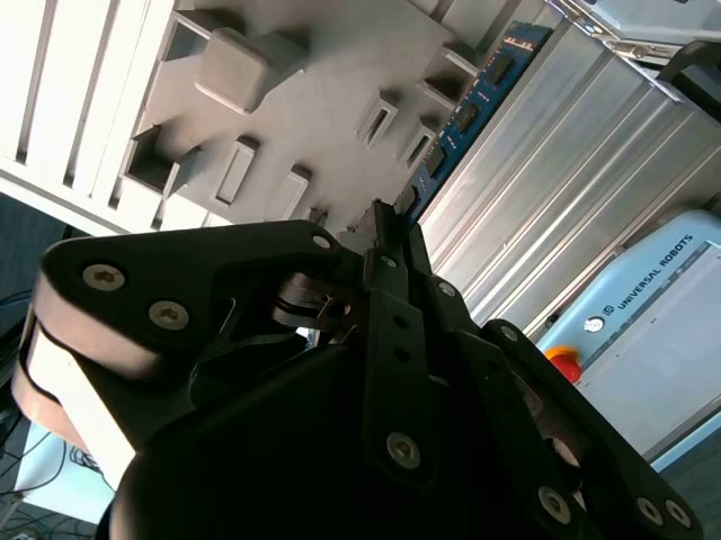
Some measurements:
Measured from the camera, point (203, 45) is 31.4 cm away.
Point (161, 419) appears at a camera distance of 6.9 cm.
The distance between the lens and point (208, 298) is 8.2 cm.
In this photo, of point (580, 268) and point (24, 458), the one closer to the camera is point (580, 268).
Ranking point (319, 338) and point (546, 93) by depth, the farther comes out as point (546, 93).
